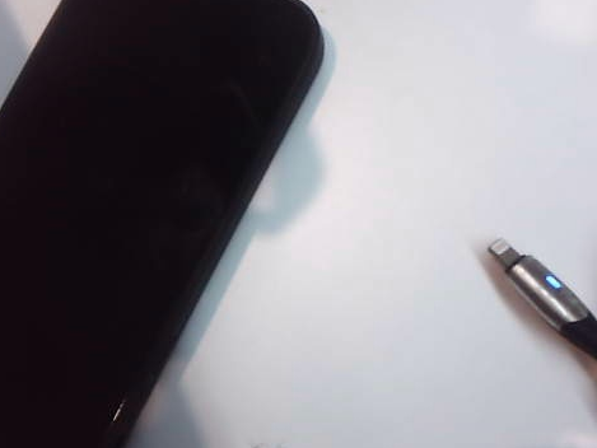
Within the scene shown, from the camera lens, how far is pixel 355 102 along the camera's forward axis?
0.532 ft

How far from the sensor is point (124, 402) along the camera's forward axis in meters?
0.156

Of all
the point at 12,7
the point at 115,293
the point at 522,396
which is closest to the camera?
the point at 522,396

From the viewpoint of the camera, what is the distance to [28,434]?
16.2cm

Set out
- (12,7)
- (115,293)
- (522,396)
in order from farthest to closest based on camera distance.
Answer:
(12,7) > (115,293) > (522,396)

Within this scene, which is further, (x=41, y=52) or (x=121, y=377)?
(x=41, y=52)

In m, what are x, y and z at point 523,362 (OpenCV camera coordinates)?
(0.056, 0.034, 0.142)

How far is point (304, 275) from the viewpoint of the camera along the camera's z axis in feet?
0.522

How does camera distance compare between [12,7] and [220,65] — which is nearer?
[220,65]

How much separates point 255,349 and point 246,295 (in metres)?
0.015

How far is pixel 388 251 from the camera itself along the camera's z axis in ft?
0.506

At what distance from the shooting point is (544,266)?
0.140 meters

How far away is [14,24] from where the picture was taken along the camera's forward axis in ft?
0.637

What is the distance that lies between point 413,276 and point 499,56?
2.48 inches

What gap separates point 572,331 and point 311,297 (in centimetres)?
6.6

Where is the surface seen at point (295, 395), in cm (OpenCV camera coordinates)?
(-0.1, 4.6, 15.5)

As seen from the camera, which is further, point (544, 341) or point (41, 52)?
point (41, 52)

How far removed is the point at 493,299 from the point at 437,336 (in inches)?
0.67

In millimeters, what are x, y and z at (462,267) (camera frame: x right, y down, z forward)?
(43, 11, 149)

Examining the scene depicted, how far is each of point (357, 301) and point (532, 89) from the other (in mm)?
72

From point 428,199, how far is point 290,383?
0.203 ft

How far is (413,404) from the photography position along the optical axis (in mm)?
147

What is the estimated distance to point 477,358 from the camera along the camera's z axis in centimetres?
14.5
